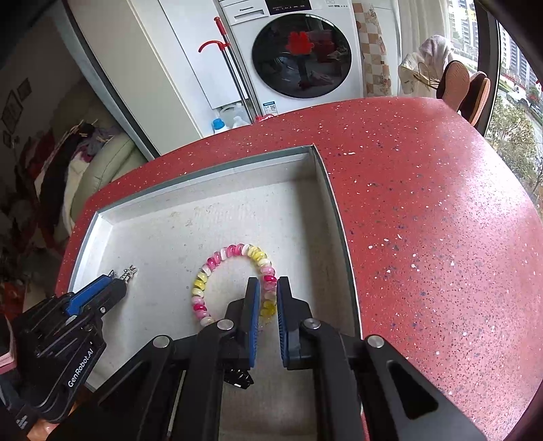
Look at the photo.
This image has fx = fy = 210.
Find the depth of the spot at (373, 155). I'd estimate 18.3 cm.
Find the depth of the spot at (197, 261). I'd estimate 16.8 cm.
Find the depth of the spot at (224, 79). I'd estimate 88.2 cm.
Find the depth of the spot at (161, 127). I'd estimate 79.0 cm.
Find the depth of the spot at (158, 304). I'd estimate 15.5 cm.
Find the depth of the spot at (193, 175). I'd estimate 18.4 cm.
